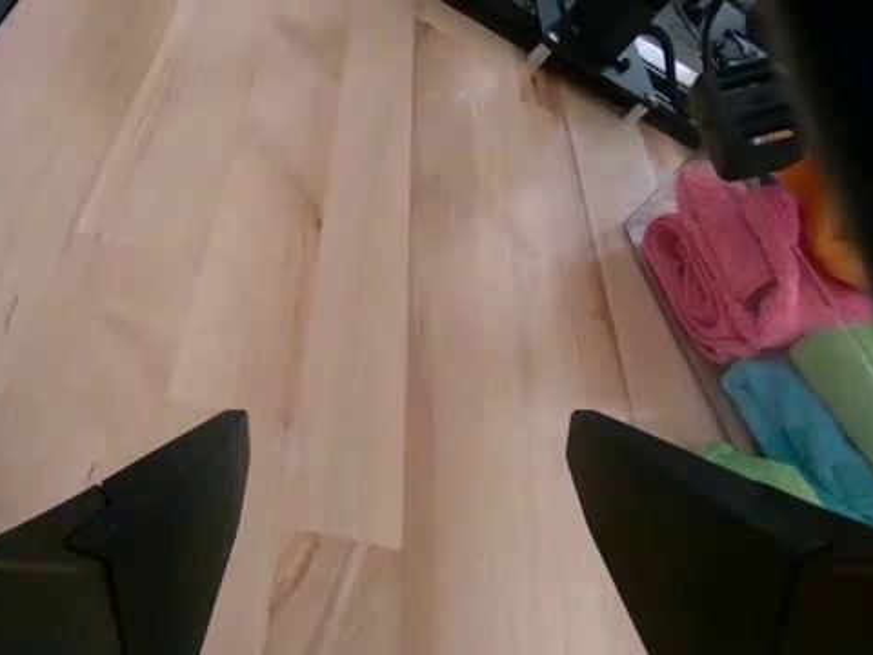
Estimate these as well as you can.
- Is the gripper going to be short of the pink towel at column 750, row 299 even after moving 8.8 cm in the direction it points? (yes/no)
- Yes
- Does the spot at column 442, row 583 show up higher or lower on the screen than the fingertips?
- Lower
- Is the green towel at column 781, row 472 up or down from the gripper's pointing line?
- Down
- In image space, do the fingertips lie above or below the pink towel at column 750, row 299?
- Below
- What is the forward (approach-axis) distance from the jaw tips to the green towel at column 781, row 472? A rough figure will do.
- 6 in
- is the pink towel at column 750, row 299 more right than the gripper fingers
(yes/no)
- Yes
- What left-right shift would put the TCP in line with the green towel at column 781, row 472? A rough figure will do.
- 8 in to the right
